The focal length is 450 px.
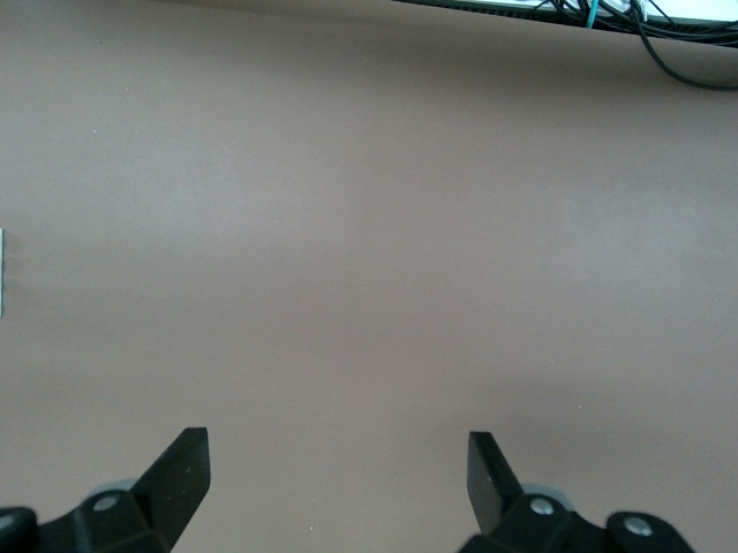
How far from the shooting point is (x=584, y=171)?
62.3 cm

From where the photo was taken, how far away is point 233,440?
0.643m

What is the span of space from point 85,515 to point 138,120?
2.131 ft

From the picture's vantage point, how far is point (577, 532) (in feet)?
0.330

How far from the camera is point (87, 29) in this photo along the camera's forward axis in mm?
621

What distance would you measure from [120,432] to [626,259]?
2.524 feet

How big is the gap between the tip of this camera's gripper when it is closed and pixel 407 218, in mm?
490

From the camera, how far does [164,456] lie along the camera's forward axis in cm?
12.8

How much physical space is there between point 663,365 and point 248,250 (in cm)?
61.5

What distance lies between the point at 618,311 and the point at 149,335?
67.2cm

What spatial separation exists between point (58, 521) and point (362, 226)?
0.541 m

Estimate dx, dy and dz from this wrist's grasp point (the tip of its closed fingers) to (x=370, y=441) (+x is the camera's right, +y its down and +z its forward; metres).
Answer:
(0.009, 0.176, 0.478)

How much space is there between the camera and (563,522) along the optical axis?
0.325 feet

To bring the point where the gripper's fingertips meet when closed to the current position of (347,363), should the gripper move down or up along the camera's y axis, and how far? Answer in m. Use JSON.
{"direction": "down", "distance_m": 0.062}

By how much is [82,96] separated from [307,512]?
26.67 inches

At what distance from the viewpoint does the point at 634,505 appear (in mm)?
642

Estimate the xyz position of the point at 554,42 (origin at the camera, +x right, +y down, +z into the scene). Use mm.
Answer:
(254, -330, 616)

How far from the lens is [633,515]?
0.324 feet

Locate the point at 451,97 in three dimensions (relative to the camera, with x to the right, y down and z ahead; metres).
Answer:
(0.111, -0.253, 0.621)

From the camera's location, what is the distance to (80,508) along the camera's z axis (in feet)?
0.343

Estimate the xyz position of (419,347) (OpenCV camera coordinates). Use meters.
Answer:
(0.067, 0.098, 0.636)

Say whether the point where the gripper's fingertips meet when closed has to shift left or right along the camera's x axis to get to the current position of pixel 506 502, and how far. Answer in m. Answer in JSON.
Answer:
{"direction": "right", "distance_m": 0.045}
